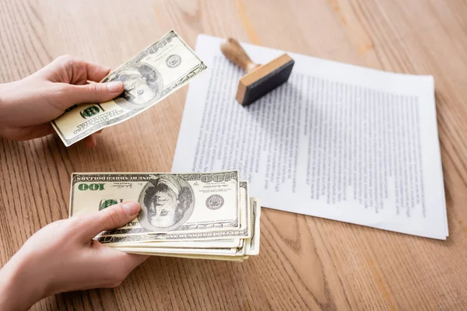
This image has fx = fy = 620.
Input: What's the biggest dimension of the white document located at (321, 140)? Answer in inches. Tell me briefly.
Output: It's about 11.3in long.
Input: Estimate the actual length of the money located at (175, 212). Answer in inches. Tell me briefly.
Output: 7.3in end to end.
